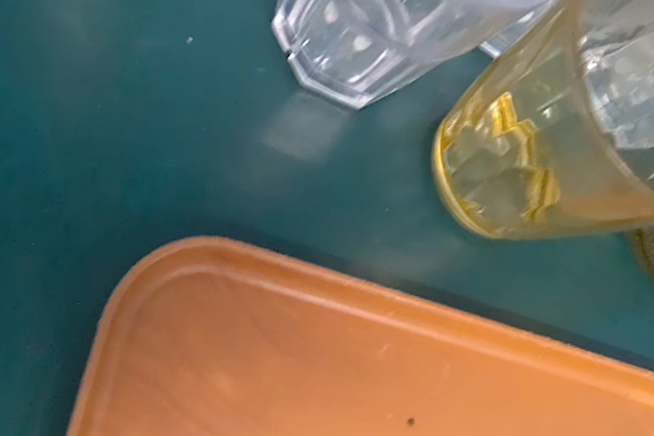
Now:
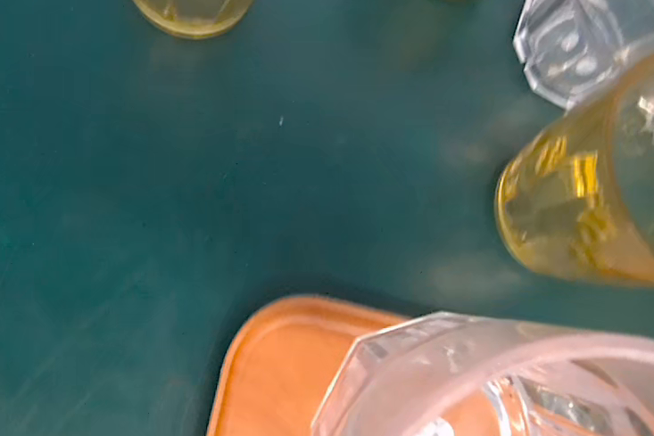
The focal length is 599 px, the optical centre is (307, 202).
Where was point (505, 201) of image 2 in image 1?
[445, 148]
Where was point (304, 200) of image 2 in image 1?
[215, 131]
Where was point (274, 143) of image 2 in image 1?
[181, 64]
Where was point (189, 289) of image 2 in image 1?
[63, 226]
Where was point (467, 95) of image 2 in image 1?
hidden
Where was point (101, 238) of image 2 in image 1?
out of view
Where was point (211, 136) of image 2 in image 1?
[101, 47]
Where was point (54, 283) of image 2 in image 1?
out of view
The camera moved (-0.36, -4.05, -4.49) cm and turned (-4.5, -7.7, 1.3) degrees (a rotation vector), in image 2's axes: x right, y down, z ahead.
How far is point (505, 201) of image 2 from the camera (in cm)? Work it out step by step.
Match in image 1: (445, 148)
Lens distortion: small
With the camera's turn undone = (445, 148) rotated by (4.5, 7.7, -1.3) degrees = (533, 93)
Disparity in y = 93 − 201 = -108 px
Pixels from centre = 93 − 202 = -109 px
Depth = (focal length × move down − pixels from centre × move ahead) ÷ disparity = (599 × (-4.05) − (-109) × (-4.49)) ÷ (-108) = (-2425.95 − 489.41) ÷ (-108) = -2915.36 ÷ (-108) = 27.0 cm
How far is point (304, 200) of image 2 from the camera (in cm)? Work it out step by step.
Match in image 1: (215, 131)
Lens distortion: small
With the camera's turn undone = (215, 131) rotated by (4.5, 7.7, -1.3) degrees = (294, 85)
Disparity in y = 85 − 200 = -115 px
Pixels from centre = 85 − 202 = -117 px
Depth = (focal length × move down − pixels from centre × move ahead) ÷ disparity = (599 × (-4.05) − (-117) × (-4.49)) ÷ (-115) = (-2425.95 − 525.33) ÷ (-115) = -2951.28 ÷ (-115) = 25.7 cm
